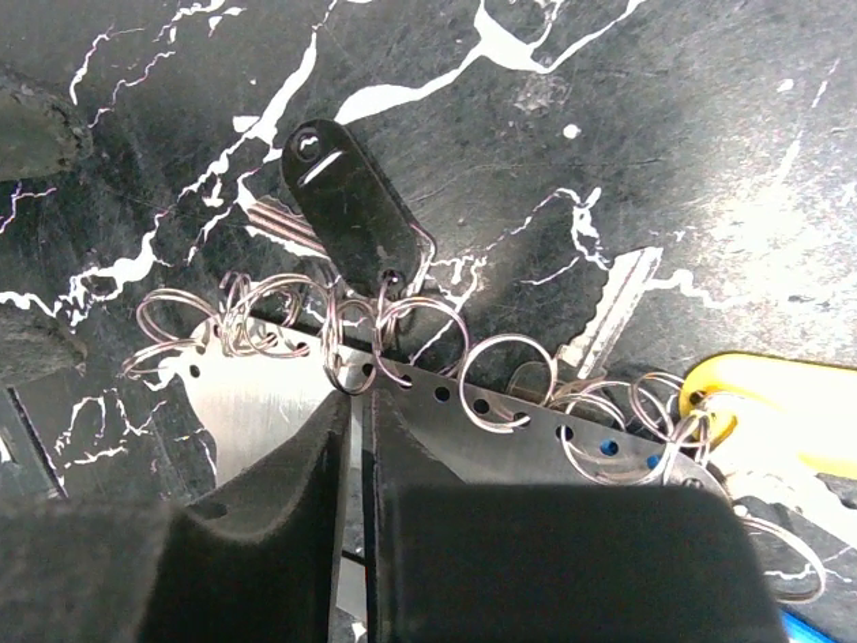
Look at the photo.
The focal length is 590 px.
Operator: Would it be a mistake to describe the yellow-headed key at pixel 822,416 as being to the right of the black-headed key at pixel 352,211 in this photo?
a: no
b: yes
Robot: a: no
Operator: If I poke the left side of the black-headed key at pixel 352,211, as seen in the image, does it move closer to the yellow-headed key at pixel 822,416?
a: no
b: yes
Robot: b: yes
